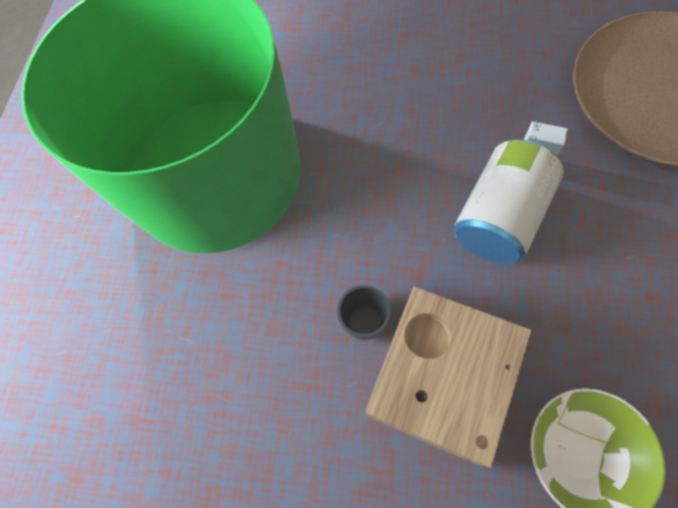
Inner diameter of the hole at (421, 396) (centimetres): 1
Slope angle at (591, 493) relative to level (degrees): 49
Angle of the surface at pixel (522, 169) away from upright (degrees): 87
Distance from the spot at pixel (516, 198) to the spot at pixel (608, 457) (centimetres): 25
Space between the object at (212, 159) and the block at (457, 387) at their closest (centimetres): 17
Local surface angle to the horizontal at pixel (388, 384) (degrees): 0
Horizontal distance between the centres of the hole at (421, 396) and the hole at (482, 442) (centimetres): 6
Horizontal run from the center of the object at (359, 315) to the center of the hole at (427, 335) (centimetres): 6
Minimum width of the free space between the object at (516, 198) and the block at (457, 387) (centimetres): 7
